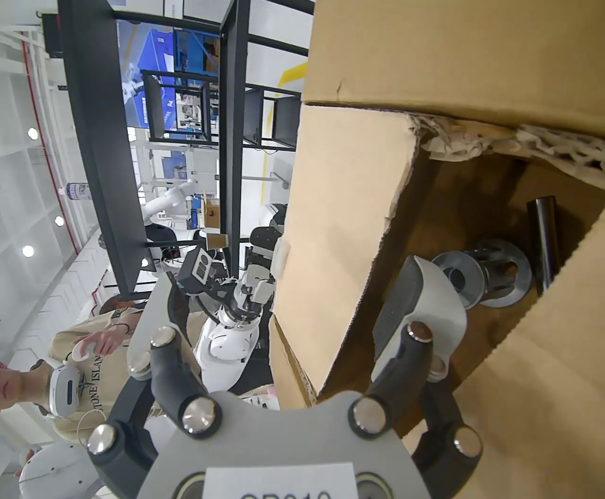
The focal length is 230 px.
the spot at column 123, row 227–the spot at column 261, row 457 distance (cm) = 78.5
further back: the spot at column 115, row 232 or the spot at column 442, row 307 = spot at column 115, row 232
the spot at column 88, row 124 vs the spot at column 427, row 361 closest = spot at column 427, row 361
